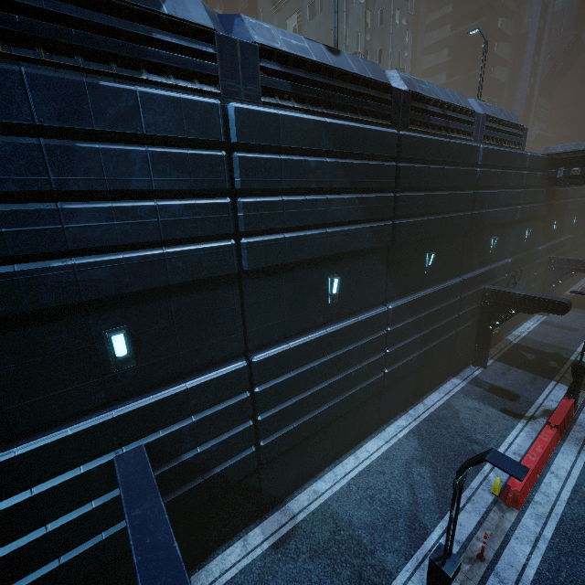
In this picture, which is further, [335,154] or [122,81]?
[335,154]

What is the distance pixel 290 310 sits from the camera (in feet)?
27.8

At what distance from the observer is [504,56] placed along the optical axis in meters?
41.9

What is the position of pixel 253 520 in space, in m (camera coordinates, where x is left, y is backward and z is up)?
(1.25, -9.45, -7.36)

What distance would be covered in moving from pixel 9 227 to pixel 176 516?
743 centimetres

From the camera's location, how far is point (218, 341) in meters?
7.30

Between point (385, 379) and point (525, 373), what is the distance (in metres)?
10.5

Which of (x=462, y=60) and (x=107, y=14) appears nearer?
(x=107, y=14)

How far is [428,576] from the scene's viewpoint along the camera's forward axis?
641cm

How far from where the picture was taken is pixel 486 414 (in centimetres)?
1371

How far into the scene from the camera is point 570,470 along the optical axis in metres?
10.8

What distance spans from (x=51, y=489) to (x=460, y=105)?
1745 cm

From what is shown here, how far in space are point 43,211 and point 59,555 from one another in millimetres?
6918

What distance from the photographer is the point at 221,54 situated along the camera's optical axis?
6.15 m

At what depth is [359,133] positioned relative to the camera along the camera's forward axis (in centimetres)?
836

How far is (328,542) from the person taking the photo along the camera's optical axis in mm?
8859

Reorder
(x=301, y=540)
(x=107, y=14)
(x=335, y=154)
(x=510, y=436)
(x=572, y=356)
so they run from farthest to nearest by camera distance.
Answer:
(x=572, y=356) → (x=510, y=436) → (x=301, y=540) → (x=335, y=154) → (x=107, y=14)

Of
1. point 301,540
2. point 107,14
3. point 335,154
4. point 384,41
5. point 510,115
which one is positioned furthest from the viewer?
point 384,41

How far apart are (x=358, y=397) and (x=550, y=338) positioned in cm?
1812

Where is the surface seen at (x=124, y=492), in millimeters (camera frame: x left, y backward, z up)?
(3067, -5348, -3651)

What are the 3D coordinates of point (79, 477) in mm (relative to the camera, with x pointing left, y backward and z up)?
(4246, -5844, -3698)

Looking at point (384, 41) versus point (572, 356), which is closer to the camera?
point (572, 356)

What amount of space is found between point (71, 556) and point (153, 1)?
11.1 metres
